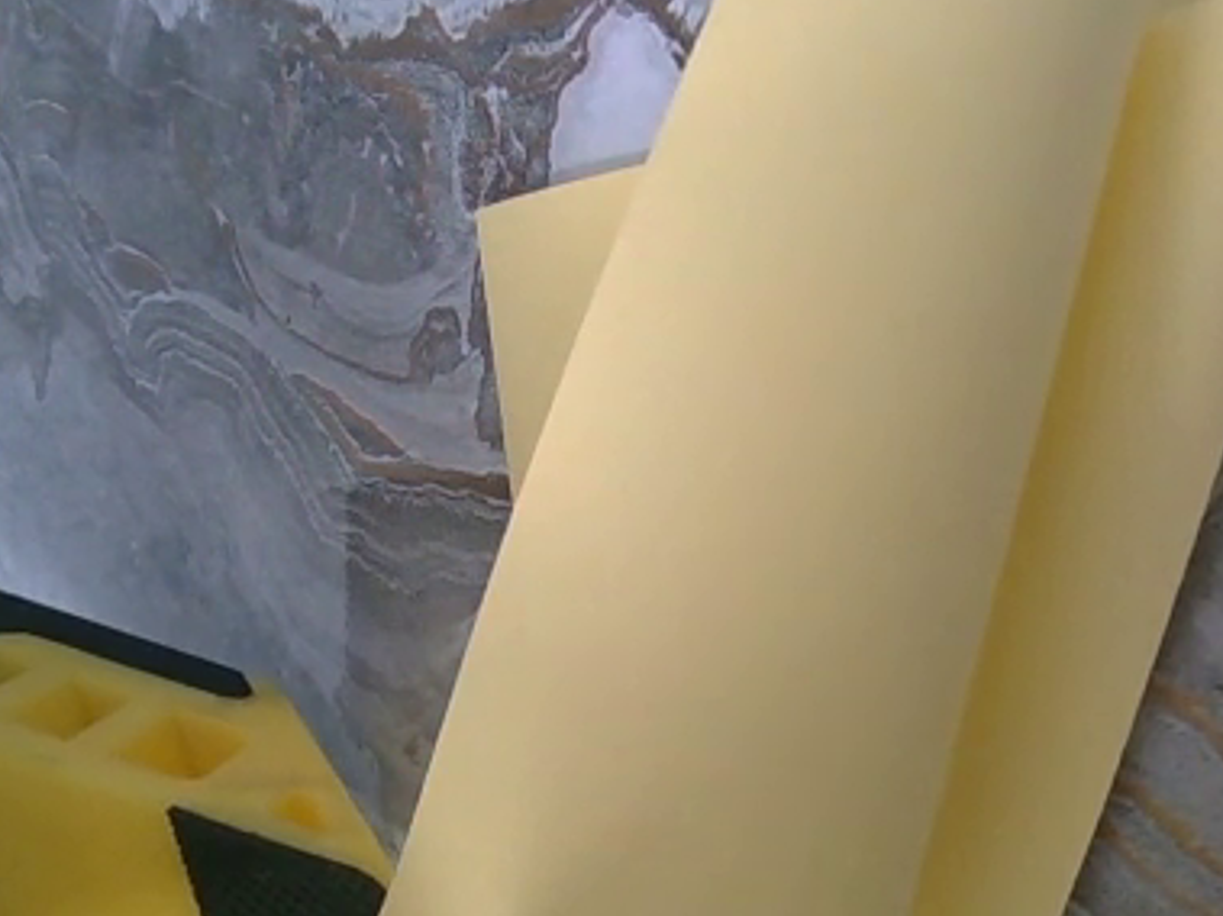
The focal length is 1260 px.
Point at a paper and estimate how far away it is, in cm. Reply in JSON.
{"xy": [866, 491], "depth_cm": 8.1}
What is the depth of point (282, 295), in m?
0.144
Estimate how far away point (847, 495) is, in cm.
8.1
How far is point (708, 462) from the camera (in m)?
0.084
